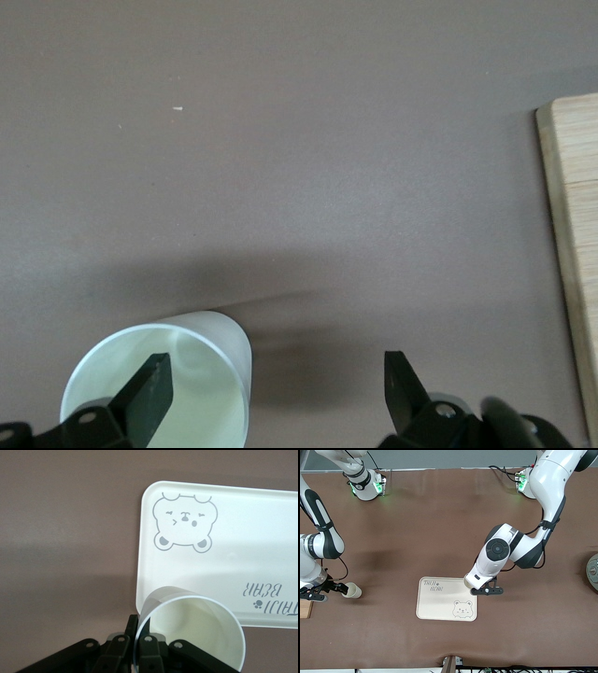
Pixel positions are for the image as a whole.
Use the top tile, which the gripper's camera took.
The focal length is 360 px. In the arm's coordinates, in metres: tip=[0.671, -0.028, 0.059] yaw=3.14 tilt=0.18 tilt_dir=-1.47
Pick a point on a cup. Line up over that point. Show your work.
Cup: at (216, 346)
Where the gripper would land: (285, 328)
Gap right in the picture ≈ -0.024 m
Gap up in the picture ≈ 0.010 m (measured in the arm's xy plane; from this camera angle, the point appears below the landing spot)
Picture right, in the arm's axes = (cos(yaw), sin(yaw)) = (cos(3.14), sin(3.14)) = (-1.000, 0.002)
Picture up, in the arm's axes = (-sin(yaw), cos(yaw)) = (-0.002, -1.000)
Move = gap right * picture right + gap up * picture up = -0.024 * (-1.000, 0.002) + 0.010 * (-0.002, -1.000) = (0.024, -0.010) m
Target = tip + move = (0.671, -0.028) + (0.024, -0.010) = (0.695, -0.038) m
Distance to move = sqrt(0.024^2 + (-0.010)^2) = 0.026 m
Lined up before moving (within 0.02 m)? 0.026 >= 0.02, so no
